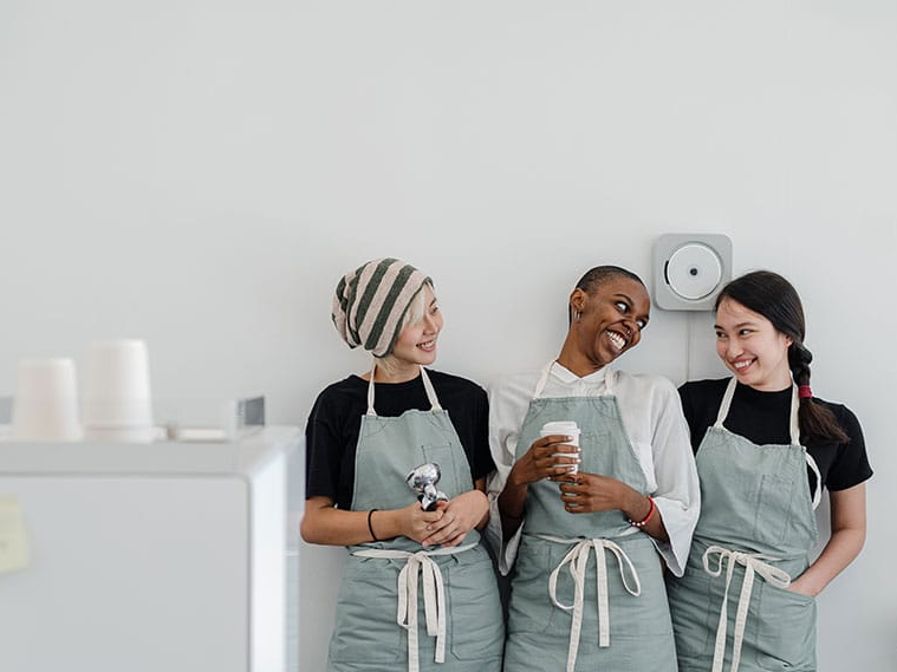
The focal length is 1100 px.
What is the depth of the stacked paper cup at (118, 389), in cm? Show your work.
Edges: (118, 340), (118, 438)
Physical size: about 11.9 cm
Apparent size = 438 - 340 = 98 px
Distance from the camera = focal length * physical size / apparent size = 1100 * 11.9 / 98 = 133.6 cm
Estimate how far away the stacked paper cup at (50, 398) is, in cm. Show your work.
Edges: (46, 357), (46, 440)
Physical size: about 10.2 cm
Apparent size = 440 - 357 = 83 px
Distance from the camera = focal length * physical size / apparent size = 1100 * 10.2 / 83 = 135.2 cm
